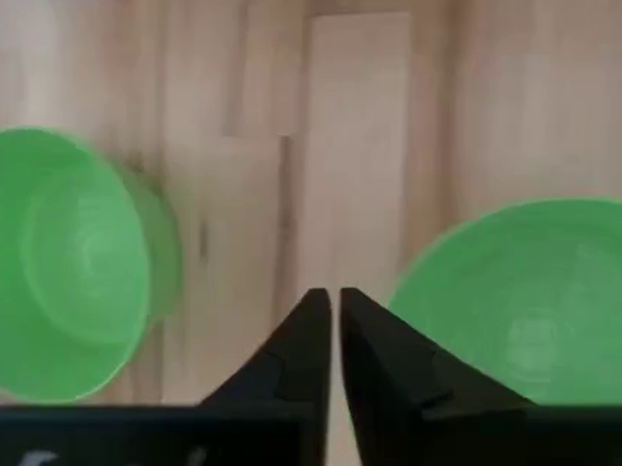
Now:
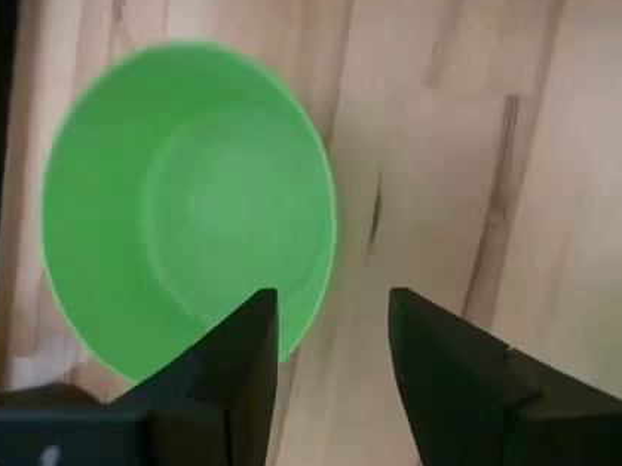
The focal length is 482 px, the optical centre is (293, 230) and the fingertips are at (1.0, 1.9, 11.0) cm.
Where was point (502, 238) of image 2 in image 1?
[292, 245]
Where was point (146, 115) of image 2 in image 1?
[11, 180]
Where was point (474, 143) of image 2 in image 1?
[264, 175]
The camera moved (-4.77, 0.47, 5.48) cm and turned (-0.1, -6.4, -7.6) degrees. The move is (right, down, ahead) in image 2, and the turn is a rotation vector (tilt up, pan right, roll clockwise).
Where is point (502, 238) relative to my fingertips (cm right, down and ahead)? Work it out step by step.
Same point in image 1: (292, 245)
Lens distortion: small
With the camera's turn undone = (292, 245) rotated by (0.1, 6.4, 7.6) degrees = (344, 248)
Shift in x = 344 - 502 = -158 px
Pixels from centre = 344 - 293 = 51 px
Depth = (focal length * move right - pixels from centre * move ahead) / shift = (482 * (-4.77) - 51 * 5.48) / (-158) = (-2299.14 - 279.48) / (-158) = -2578.62 / (-158) = 16.3 cm
Right of the camera = (x - centre x) * depth / focal length = (502 - 293) * 16.3 / 482 = 7.1 cm
Down from the camera = (y - centre y) * depth / focal length = (238 - 230) * 16.3 / 482 = 0.3 cm
Offset = (right, down, depth) - fingertips = (7.1, 0.3, 16.3) - (1.0, 1.9, 11.0) = (6.1, -1.6, 5.3) cm
Would the fingertips close on that exact spot? no
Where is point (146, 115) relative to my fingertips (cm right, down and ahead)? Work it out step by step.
Same point in image 1: (11, 180)
Lens distortion: small
With the camera's turn undone = (11, 180) rotated by (0.1, 6.4, 7.6) degrees = (87, 151)
Shift in x = 87 - 146 = -59 px
Pixels from centre = 87 - 293 = -206 px
Depth = (focal length * move right - pixels from centre * move ahead) / shift = (482 * (-4.77) - (-206) * 5.48) / (-59) = (-2299.14 - (-1128.88)) / (-59) = -1170.26 / (-59) = 19.8 cm
Right of the camera = (x - centre x) * depth / focal length = (146 - 293) * 19.8 / 482 = -6.0 cm
Down from the camera = (y - centre y) * depth / focal length = (115 - 230) * 19.8 / 482 = -4.7 cm
Offset = (right, down, depth) - fingertips = (-6.0, -4.7, 19.8) - (1.0, 1.9, 11.0) = (-7.0, -6.6, 8.8) cm
Would the fingertips close on that exact spot? no
